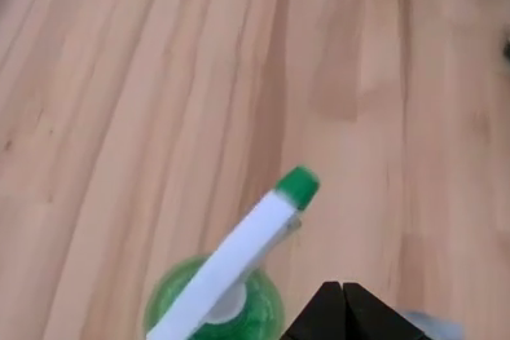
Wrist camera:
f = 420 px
In a y-up frame laid over the photo, is the y component of the offset vector from the green nozzle cap at (x=297, y=185) toward the bottle at (x=188, y=325) negative or positive?
Negative.
To put a marker next to the green nozzle cap at (x=297, y=185) on the side farthest from the bottle at (x=188, y=325), should it go on the left or right of the green nozzle cap at (x=297, y=185) in the photo?
Right.
To guide a person at the camera from the green nozzle cap at (x=297, y=185) to the bottle at (x=188, y=325), do I say go left or right?
Left.
